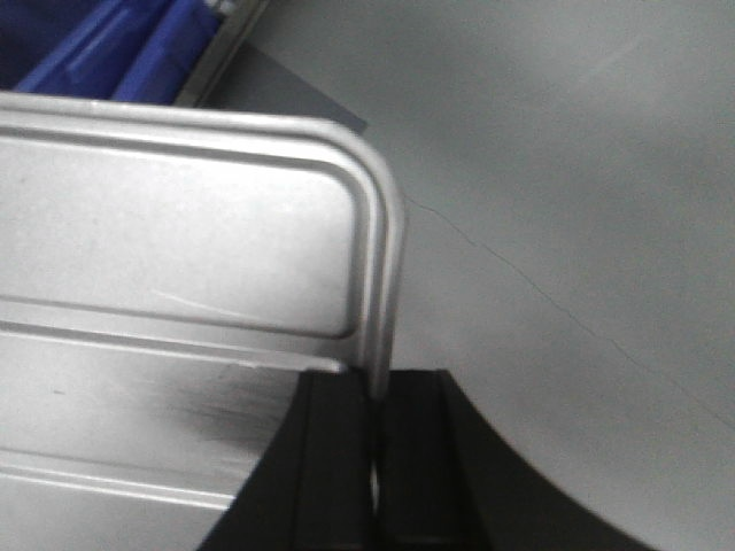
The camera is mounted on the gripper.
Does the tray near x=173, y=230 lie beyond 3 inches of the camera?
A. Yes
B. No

A.

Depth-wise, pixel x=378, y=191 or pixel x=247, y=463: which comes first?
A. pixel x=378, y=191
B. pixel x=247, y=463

A.

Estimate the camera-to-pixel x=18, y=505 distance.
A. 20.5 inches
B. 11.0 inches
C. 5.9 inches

C.

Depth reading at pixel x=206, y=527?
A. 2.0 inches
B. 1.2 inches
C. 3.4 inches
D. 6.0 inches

D.

